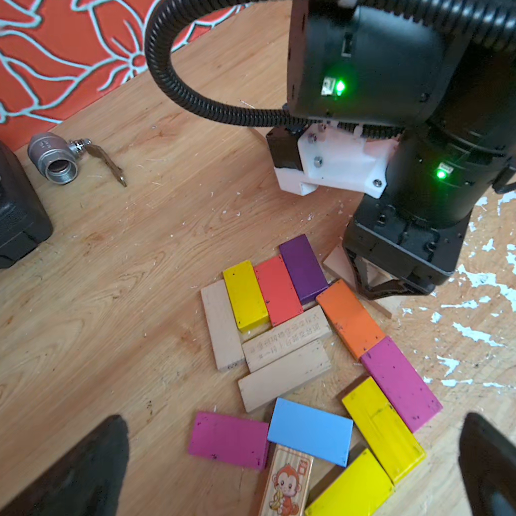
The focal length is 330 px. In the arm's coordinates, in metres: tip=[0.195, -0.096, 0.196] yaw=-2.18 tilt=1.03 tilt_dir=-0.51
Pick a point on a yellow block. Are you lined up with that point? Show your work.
Yellow block: pixel (377, 420)
Going straight down, the gripper lands at: (334, 449)
Offset right in the image ≈ 0.032 m
Offset up in the image ≈ 0.016 m
Image right, in the arm's axes = (cos(yaw), sin(yaw)) = (cos(-2.18), sin(-2.18)) = (-0.572, -0.820)
Image up, in the arm's axes = (-sin(yaw), cos(yaw)) = (0.820, -0.572)
Move = offset right · image right + offset up · image up = 0.032 · (-0.572, -0.820) + 0.016 · (0.820, -0.572) = (-0.005, -0.035) m
Target = tip + move = (0.195, -0.096) + (-0.005, -0.035) = (0.190, -0.131) m
Length of the move = √((-0.005)² + (-0.035)²) = 0.035 m
Lined up (within 0.02 m)? 0.035 ≥ 0.02, so no
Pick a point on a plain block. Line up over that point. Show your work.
Plain block: pixel (229, 438)
Going straight down, the gripper lands at: (334, 449)
Offset right in the image ≈ -0.081 m
Offset up in the image ≈ 0.007 m
Image right, in the arm's axes = (cos(yaw), sin(yaw)) = (cos(-2.18), sin(-2.18)) = (-0.572, -0.820)
Image up, in the arm's axes = (-sin(yaw), cos(yaw)) = (0.820, -0.572)
Move = offset right · image right + offset up · image up = -0.081 · (-0.572, -0.820) + 0.007 · (0.820, -0.572) = (0.052, 0.062) m
Target = tip + move = (0.195, -0.096) + (0.052, 0.062) = (0.247, -0.034) m
Length of the move = √(0.052² + 0.062²) = 0.081 m
Lined up already (within 0.02 m)? 0.081 ≥ 0.02, so no
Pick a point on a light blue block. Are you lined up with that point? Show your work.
Light blue block: pixel (308, 430)
Going straight down, the gripper lands at: (334, 449)
Offset right in the image ≈ -0.019 m
Offset up in the image ≈ 0.011 m
Image right, in the arm's axes = (cos(yaw), sin(yaw)) = (cos(-2.18), sin(-2.18)) = (-0.572, -0.820)
Image up, in the arm's axes = (-sin(yaw), cos(yaw)) = (0.820, -0.572)
Move = offset right · image right + offset up · image up = -0.019 · (-0.572, -0.820) + 0.011 · (0.820, -0.572) = (0.020, 0.009) m
Target = tip + move = (0.195, -0.096) + (0.020, 0.009) = (0.215, -0.087) m
Length of the move = √(0.020² + 0.009²) = 0.022 m
Lined up (within 0.02 m)? 0.022 ≥ 0.02, so no
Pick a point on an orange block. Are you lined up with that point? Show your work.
Orange block: pixel (358, 329)
Going straight down, the gripper lands at: (334, 449)
Offset right in the image ≈ 0.025 m
Offset up in the image ≈ 0.081 m
Image right, in the arm's axes = (cos(yaw), sin(yaw)) = (cos(-2.18), sin(-2.18)) = (-0.572, -0.820)
Image up, in the arm's axes = (-sin(yaw), cos(yaw)) = (0.820, -0.572)
Move = offset right · image right + offset up · image up = 0.025 · (-0.572, -0.820) + 0.081 · (0.820, -0.572) = (0.052, -0.067) m
Target = tip + move = (0.195, -0.096) + (0.052, -0.067) = (0.247, -0.163) m
Length of the move = √(0.052² + (-0.067)²) = 0.085 m
Lined up (within 0.02 m)? 0.085 ≥ 0.02, so no
